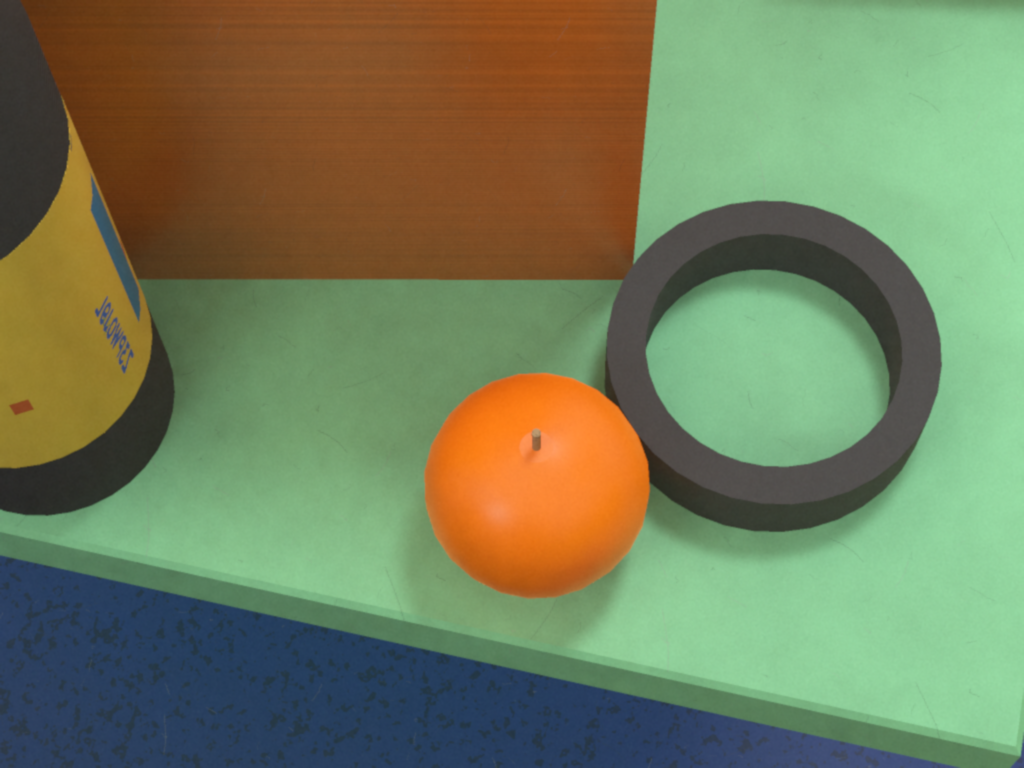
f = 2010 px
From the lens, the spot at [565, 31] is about 50.6 cm away.
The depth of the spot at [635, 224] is 59.9 cm.
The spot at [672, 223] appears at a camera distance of 64.1 cm.
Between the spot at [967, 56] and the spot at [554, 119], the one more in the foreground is the spot at [554, 119].
